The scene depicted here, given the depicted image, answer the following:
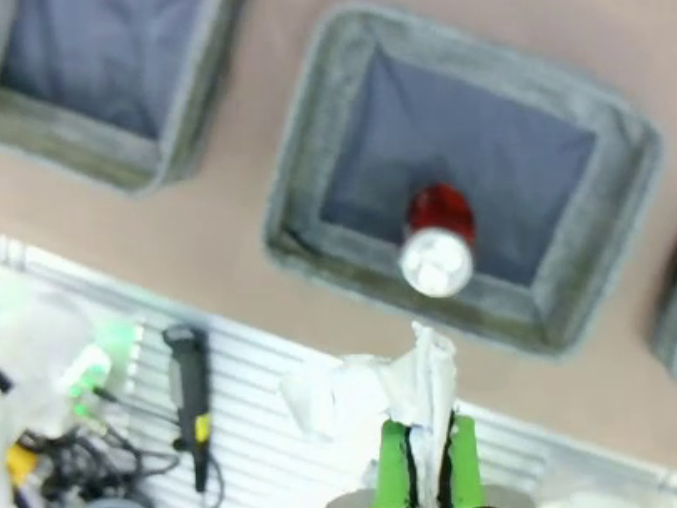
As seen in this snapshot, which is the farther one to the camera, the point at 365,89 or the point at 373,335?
the point at 373,335

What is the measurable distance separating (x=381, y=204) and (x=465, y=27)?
0.173 meters

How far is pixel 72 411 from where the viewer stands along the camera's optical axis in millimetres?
766

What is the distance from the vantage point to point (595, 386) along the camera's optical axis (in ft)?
1.885

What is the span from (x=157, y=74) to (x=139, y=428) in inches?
20.37

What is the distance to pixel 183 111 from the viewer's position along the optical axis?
460mm

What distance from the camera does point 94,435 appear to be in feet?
2.755

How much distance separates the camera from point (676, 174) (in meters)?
0.499

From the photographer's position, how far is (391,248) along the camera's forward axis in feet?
1.820

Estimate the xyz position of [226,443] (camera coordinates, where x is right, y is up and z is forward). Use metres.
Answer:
(-0.161, -0.265, 0.828)

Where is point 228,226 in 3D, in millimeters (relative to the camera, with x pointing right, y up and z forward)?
(-105, 27, 575)

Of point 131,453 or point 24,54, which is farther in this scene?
point 131,453

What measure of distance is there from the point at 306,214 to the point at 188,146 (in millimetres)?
122

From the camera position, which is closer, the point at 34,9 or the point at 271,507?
the point at 34,9

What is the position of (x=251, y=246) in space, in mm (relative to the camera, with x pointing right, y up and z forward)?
(-82, 8, 578)

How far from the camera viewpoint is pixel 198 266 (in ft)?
1.945

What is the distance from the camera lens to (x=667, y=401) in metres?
0.569

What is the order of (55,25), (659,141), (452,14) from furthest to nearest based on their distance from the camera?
(55,25) > (452,14) > (659,141)

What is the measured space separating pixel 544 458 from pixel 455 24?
22.68 inches

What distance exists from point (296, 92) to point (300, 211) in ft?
0.412

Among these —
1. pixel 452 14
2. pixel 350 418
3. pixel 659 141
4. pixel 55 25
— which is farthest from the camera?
pixel 55 25

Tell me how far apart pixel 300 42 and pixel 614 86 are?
0.907 ft

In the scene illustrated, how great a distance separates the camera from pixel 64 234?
23.71 inches
